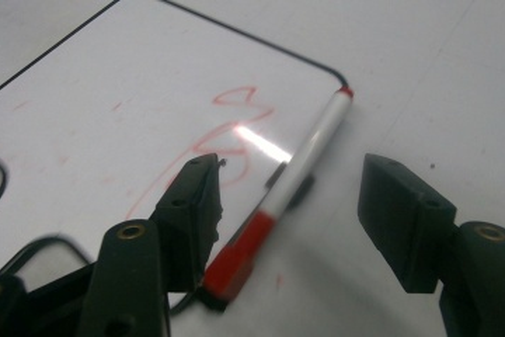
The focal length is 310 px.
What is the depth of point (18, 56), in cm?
22.9
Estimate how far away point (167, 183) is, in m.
0.157
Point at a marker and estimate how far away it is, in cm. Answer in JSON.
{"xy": [230, 268], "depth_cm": 12.5}
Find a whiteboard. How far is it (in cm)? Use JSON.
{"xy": [139, 98], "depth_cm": 18.8}
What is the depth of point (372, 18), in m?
0.200
